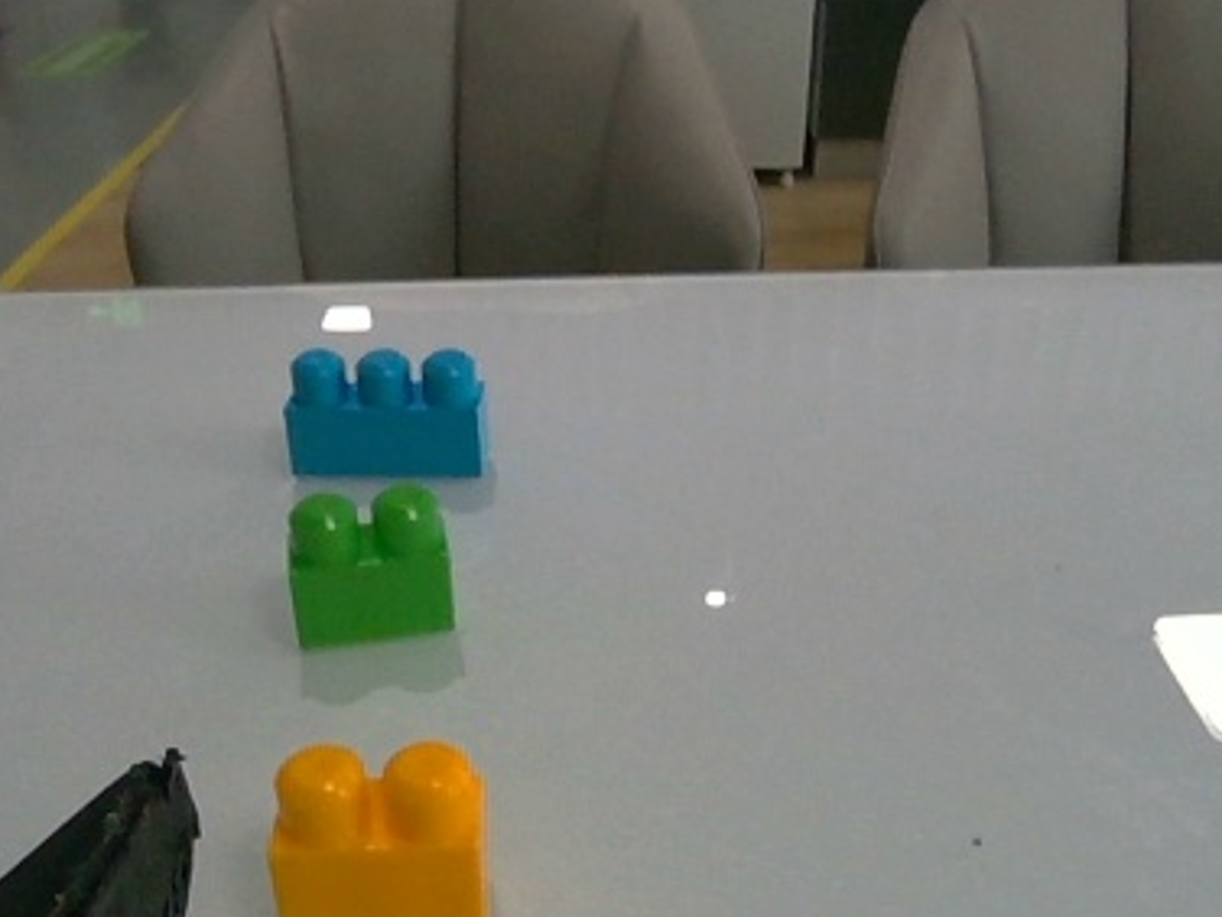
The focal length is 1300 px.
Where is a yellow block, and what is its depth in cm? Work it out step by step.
Position in the image: (378, 843)
Edges: (270, 846), (484, 838)
Span in pixels = √((484 - 270)² + (846 - 838)²) = 214 px
True span ≈ 6.3 cm
Depth = focal length · true span / span in pixels = 1300 · 6.3 / 214 = 38.3 cm
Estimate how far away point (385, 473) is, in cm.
64.4
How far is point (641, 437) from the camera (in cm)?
68.2
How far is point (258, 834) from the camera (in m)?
0.441
